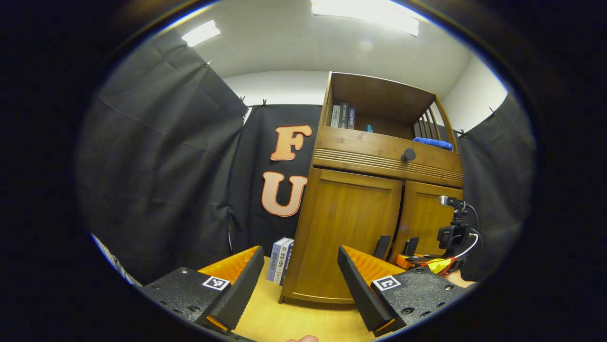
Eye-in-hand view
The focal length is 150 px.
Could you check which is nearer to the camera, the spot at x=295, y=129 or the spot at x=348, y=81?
The spot at x=348, y=81
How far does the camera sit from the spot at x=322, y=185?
Around 37.3 centimetres
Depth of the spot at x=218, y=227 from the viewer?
Around 77.6 centimetres
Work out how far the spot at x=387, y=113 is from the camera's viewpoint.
Around 70.2 centimetres
